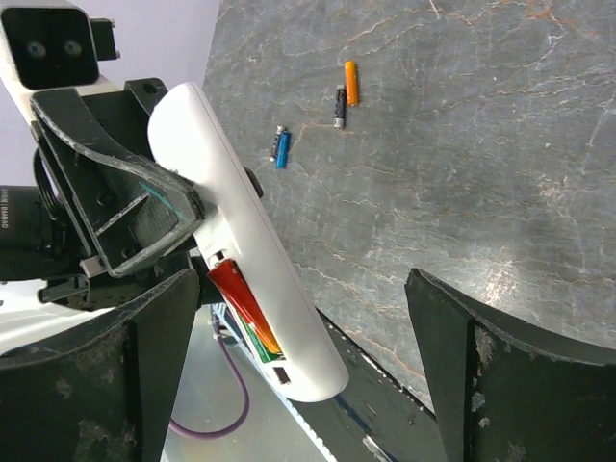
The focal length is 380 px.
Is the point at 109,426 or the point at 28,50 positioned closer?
the point at 109,426

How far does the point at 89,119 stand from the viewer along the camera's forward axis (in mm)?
187

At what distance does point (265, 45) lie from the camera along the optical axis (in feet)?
1.572

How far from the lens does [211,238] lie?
6.07 inches

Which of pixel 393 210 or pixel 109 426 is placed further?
pixel 393 210

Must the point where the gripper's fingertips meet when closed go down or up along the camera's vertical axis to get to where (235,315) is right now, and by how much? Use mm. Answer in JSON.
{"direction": "down", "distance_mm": 18}

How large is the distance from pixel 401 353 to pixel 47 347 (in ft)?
0.962

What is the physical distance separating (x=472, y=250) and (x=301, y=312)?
18.3cm

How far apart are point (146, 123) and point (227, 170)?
0.100 meters

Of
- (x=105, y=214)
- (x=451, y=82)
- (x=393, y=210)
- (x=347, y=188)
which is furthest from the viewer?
(x=347, y=188)

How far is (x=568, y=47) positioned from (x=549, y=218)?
10.8 cm

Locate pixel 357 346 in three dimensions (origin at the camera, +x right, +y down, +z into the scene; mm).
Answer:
(49, 110, 360)

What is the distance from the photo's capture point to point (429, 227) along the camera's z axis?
1.001ft

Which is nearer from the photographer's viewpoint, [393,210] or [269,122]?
[393,210]

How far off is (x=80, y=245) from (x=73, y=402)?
237mm

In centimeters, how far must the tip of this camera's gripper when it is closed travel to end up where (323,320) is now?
25.7

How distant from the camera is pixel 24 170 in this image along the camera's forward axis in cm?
55.9

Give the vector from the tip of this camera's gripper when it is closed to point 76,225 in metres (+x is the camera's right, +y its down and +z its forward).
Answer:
(-0.122, -0.021, 0.053)

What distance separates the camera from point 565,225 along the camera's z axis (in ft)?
0.771

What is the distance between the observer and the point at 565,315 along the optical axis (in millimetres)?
235

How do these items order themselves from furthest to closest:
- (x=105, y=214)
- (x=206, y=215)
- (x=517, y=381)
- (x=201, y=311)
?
(x=201, y=311) → (x=105, y=214) → (x=206, y=215) → (x=517, y=381)

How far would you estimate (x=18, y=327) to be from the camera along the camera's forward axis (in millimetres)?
365

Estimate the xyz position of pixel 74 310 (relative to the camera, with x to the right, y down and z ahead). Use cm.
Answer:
(-21.2, 7.2, 34.2)

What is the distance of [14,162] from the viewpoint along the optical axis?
0.548 m

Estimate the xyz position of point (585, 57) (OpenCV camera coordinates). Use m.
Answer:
(0.171, -0.107, 0.228)

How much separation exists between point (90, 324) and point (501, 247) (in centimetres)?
25.7

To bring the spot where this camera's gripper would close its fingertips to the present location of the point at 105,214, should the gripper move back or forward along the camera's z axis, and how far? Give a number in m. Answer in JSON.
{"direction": "forward", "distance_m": 0.041}
